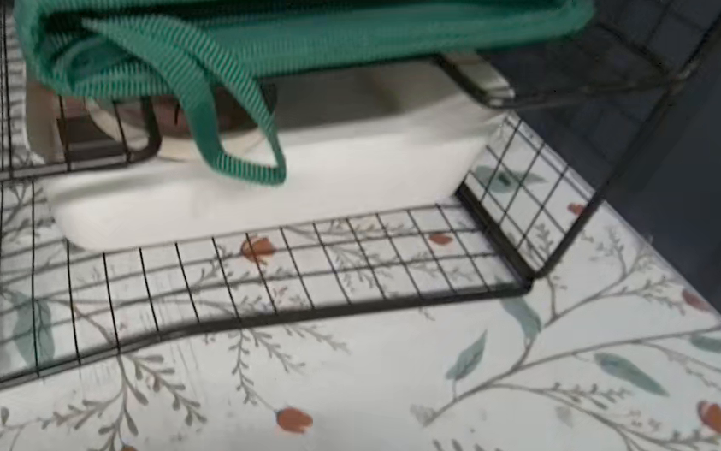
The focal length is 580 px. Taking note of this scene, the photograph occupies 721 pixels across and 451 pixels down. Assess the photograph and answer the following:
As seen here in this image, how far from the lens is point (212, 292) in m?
0.225

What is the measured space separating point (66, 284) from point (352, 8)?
0.139 m

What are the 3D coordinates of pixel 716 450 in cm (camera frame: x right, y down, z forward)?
(11.2, 7.2, 24.2)

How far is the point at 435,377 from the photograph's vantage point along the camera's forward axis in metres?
0.230

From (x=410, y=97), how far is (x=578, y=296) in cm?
11.1

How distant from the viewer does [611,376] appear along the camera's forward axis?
0.253m

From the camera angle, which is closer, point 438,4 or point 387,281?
point 438,4

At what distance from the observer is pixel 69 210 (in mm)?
184

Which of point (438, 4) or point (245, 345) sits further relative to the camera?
point (245, 345)

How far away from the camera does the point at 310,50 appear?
0.167 m

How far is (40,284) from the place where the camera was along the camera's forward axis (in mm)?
203

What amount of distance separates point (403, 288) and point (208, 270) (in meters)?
0.080

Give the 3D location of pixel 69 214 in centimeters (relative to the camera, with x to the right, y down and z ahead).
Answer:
(-10.2, -0.4, 18.5)

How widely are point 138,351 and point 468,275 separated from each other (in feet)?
0.463

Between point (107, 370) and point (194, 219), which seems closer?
point (107, 370)

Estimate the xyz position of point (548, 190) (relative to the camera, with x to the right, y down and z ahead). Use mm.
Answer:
(81, -15, 319)

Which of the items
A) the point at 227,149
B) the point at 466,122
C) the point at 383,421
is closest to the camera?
the point at 227,149

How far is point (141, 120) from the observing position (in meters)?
0.149

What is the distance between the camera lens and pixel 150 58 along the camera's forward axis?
5.50 inches

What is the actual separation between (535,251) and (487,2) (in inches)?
4.78

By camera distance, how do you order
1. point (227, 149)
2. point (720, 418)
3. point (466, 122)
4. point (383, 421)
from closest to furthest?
point (227, 149) → point (383, 421) → point (466, 122) → point (720, 418)

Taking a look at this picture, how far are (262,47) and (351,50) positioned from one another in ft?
0.088

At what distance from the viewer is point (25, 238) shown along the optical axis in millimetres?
214
